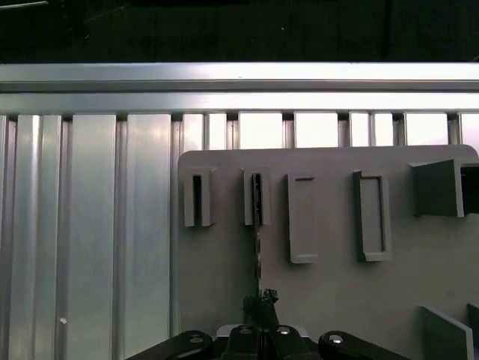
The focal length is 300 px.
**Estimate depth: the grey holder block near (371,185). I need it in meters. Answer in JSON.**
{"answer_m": 0.192}

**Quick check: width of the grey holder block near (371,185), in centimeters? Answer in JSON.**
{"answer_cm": 2.0}

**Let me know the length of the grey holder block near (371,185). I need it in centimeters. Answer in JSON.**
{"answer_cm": 5.6}

